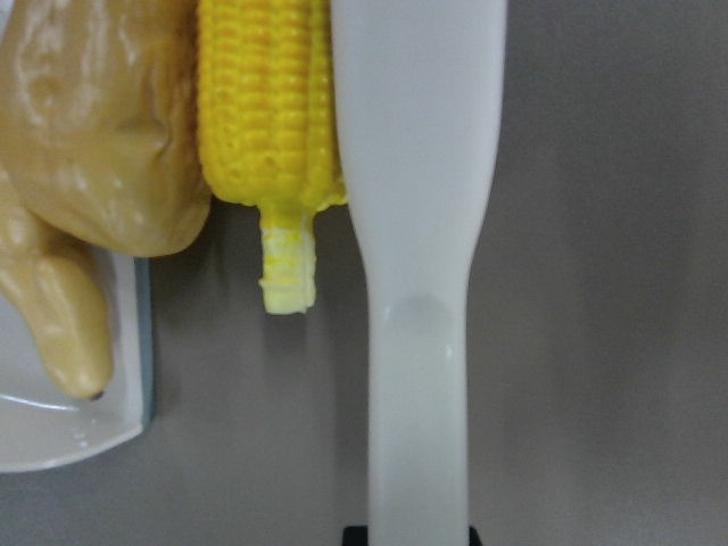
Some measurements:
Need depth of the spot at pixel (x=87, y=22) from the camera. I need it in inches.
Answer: 5.2 in
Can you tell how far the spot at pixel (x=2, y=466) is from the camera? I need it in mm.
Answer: 179 mm
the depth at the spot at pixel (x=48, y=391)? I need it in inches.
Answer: 8.3 in
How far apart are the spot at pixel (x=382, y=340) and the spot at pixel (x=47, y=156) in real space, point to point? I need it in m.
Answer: 0.102 m
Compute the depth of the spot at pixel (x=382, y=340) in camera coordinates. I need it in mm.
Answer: 118 mm
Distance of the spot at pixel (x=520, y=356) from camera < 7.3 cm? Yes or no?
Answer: no
